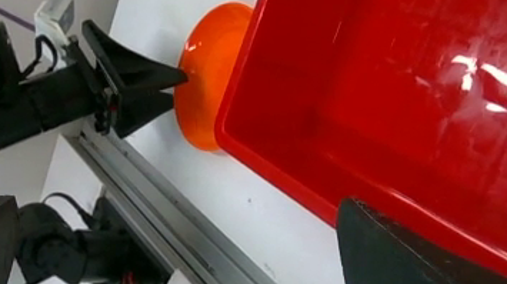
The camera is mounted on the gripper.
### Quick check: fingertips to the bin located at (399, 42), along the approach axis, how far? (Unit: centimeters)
roughly 23.5 cm

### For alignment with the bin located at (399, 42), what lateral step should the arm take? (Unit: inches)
right by 6.0 in

